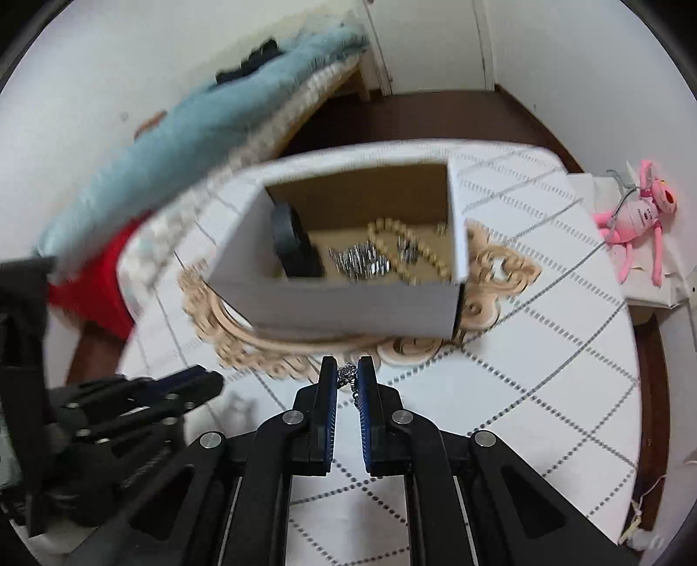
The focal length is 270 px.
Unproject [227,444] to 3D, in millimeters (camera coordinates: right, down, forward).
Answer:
(-33, 42, 62)

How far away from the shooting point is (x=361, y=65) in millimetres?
1482

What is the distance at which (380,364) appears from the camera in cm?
18.5

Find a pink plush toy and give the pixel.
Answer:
(636, 218)

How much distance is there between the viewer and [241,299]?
7.50 inches

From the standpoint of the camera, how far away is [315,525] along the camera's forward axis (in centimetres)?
13.1

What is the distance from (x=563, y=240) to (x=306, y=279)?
0.808 ft

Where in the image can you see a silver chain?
(347, 375)

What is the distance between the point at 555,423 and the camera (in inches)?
4.81

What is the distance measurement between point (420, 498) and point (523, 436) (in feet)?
0.454

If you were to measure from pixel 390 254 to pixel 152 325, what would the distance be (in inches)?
12.03

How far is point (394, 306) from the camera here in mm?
154

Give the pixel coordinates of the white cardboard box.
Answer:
(349, 305)

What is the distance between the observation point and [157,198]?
39.5cm

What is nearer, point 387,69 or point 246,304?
point 246,304

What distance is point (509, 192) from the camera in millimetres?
238

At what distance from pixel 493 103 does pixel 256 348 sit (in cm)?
205.8

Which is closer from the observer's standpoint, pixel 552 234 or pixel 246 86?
pixel 552 234

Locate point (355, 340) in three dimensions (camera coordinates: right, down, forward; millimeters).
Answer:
(7, 33, 200)

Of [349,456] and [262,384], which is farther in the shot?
[262,384]
